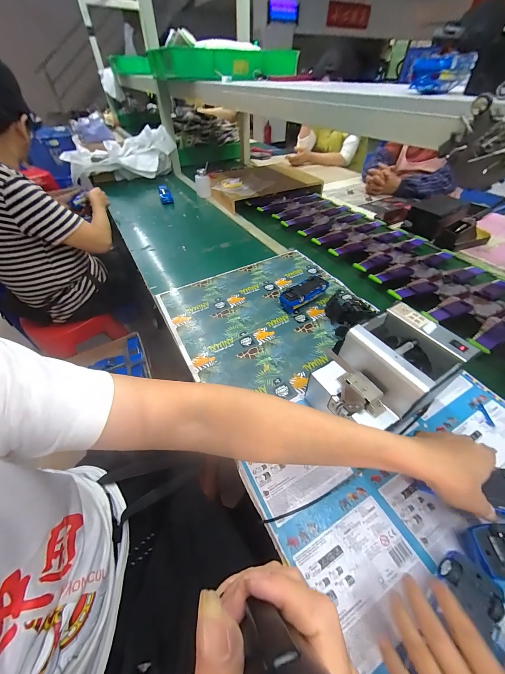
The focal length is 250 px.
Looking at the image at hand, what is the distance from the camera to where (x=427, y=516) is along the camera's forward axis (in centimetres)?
32.6

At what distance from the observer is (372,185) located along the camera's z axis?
1.119 m

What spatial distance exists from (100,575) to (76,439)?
250 millimetres

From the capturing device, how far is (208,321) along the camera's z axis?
59.5 centimetres

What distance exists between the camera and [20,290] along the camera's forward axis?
2.678ft

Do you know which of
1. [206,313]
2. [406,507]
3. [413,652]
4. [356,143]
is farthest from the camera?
[356,143]

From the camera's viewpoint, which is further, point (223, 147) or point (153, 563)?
point (223, 147)

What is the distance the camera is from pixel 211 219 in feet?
3.323

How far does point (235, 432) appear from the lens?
0.854 ft

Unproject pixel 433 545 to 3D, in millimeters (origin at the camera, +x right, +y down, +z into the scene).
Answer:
(227, 260, 307)

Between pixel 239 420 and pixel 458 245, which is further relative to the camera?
pixel 458 245

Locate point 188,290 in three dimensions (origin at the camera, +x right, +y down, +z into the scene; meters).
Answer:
(-0.175, -0.126, 0.680)

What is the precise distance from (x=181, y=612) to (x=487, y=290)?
35.42 inches

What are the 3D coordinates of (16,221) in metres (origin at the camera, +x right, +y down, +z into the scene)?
(-0.645, -0.315, 0.680)

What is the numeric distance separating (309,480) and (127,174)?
63.71 inches

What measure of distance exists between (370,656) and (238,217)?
1.121 meters

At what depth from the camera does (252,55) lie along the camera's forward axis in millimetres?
964

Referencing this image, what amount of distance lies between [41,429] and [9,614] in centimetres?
19.5

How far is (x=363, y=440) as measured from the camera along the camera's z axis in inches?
10.63

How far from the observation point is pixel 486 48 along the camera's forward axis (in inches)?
13.39

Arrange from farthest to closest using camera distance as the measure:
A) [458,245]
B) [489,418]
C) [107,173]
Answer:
[107,173] > [458,245] > [489,418]

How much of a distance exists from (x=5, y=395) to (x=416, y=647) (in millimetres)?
380

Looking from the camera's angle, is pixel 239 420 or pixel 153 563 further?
pixel 153 563
